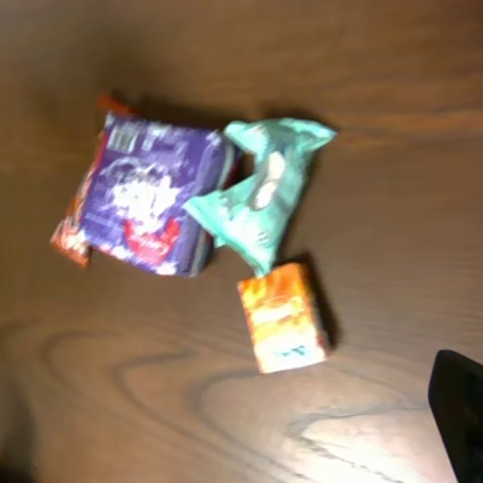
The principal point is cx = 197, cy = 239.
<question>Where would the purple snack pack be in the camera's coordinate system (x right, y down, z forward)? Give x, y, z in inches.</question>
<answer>-1.0, -2.5, 14.0</answer>
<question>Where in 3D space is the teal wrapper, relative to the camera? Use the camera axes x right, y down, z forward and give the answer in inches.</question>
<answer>1.4, -0.8, 13.0</answer>
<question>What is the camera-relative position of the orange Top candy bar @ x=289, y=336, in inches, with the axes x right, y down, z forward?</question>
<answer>2.7, 2.8, 12.7</answer>
